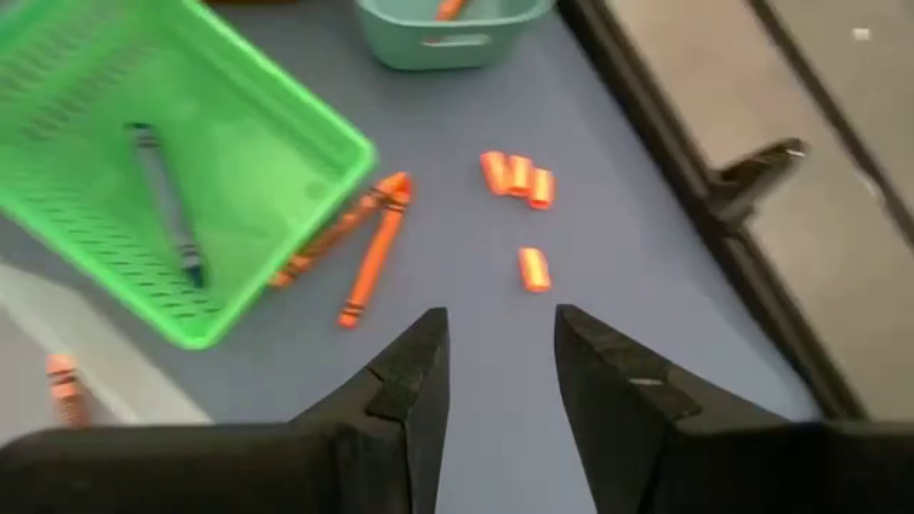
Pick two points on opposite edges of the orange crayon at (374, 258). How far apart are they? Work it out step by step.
Actual size ≈ 7.9 cm
Edges: (346, 325), (404, 190)
Size in the image = √((404 - 346)² + (325 - 190)²) = 147 px
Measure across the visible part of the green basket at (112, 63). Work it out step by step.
Actual size ≈ 11.4 cm
Edges: (57, 251), (235, 33)
Size in the image = √((235 - 57)² + (251 - 33)²) = 281 px
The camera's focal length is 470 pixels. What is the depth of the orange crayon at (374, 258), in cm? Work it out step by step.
Distance = focal length × actual size / size in the image = 470 × 7.9 / 147 = 25.3 cm
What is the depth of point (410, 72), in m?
0.27
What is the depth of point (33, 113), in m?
0.23
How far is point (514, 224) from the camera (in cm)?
26.9
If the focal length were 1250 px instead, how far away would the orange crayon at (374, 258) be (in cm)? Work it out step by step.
Distance = focal length × actual size / size in the image = 1250 × 7.9 / 147 = 67.2 cm
